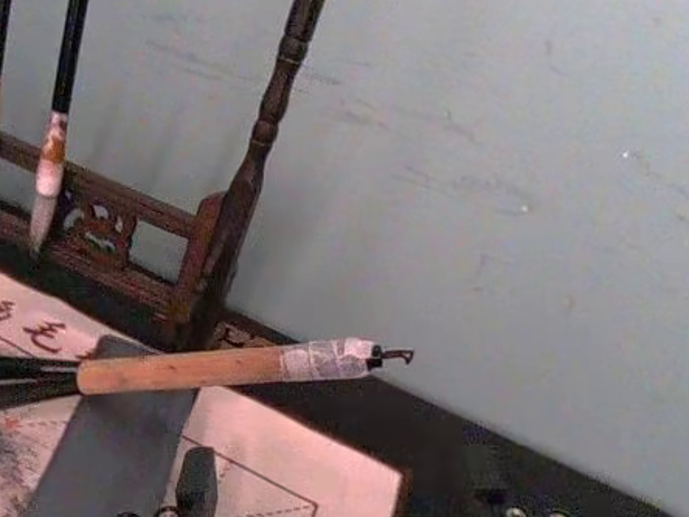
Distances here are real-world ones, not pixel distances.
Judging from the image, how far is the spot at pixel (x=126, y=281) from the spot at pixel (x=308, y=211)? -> 14.2 centimetres
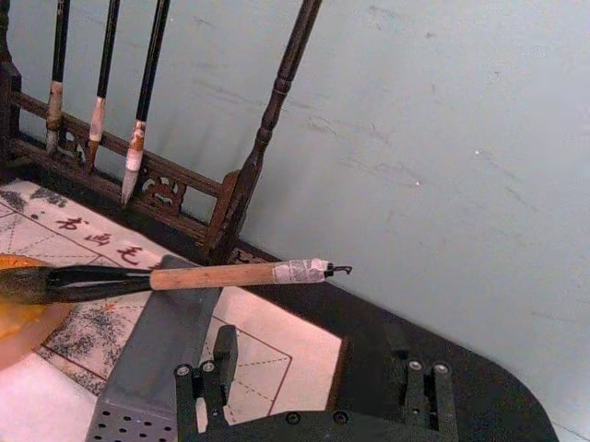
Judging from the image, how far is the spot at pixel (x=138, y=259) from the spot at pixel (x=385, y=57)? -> 31.1 centimetres
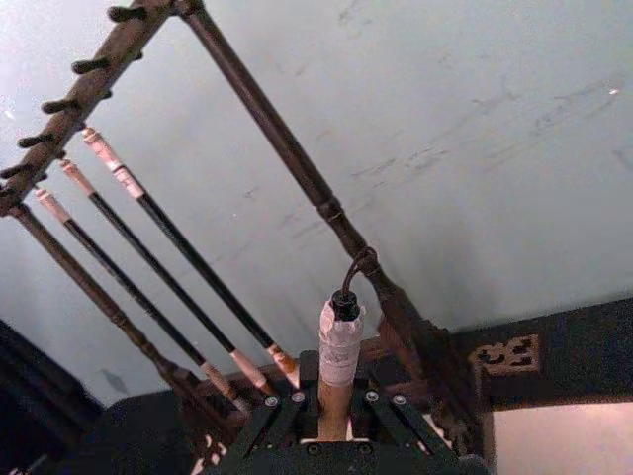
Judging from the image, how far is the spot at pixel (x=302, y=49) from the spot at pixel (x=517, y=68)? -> 14.7 centimetres
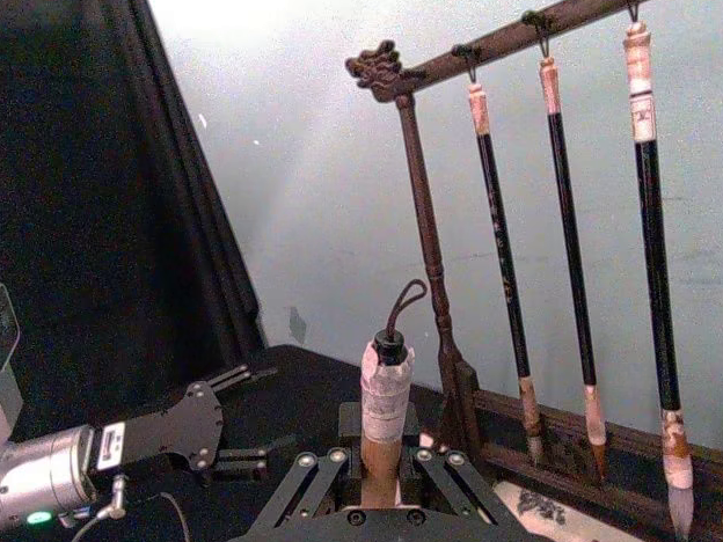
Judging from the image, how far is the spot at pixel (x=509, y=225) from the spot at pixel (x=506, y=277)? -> 16.1 centimetres
